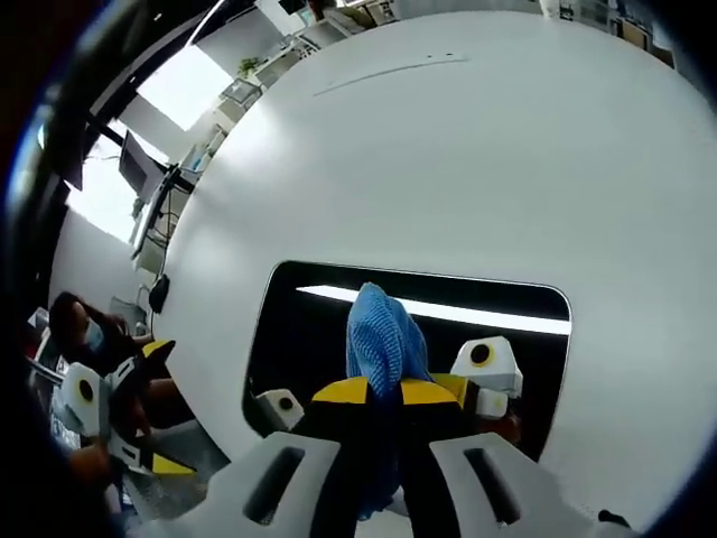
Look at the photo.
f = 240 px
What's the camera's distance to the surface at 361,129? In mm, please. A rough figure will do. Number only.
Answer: 234
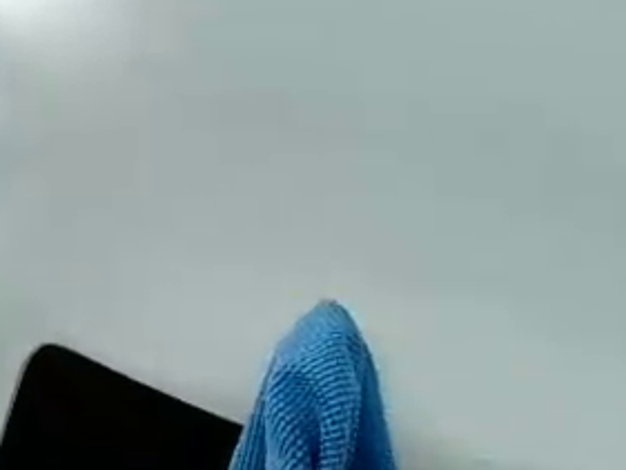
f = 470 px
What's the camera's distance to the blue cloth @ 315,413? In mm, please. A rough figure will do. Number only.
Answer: 98
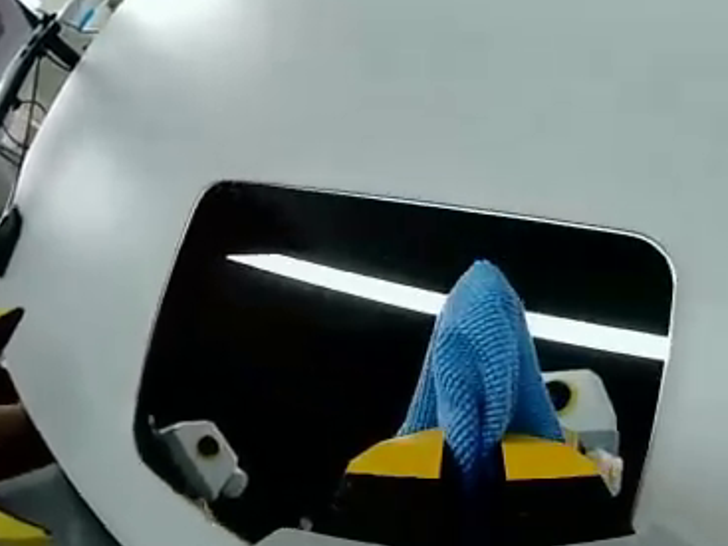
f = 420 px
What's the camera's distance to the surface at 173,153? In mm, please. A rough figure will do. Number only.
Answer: 257
